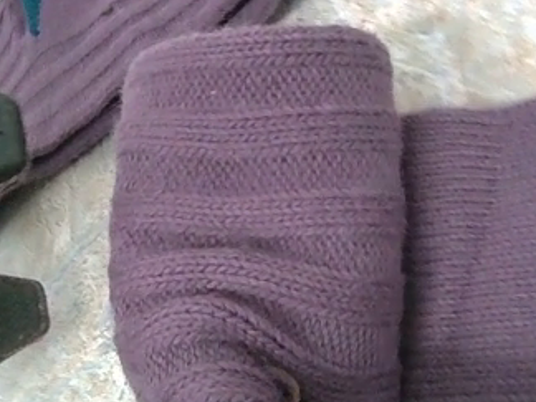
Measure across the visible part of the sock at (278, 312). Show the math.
Physical size ≈ 4.4 cm
Opposite edges: (114, 312), (401, 312)
Apparent size = 401 - 114 = 287 px
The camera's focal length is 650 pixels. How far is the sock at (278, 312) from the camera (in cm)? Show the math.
Distance = focal length * physical size / apparent size = 650 * 4.4 / 287 = 10.0 cm
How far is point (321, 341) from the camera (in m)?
0.092
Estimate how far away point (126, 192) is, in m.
0.106
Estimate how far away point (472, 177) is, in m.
0.109
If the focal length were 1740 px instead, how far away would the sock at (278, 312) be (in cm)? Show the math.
Distance = focal length * physical size / apparent size = 1740 * 4.4 / 287 = 26.7 cm
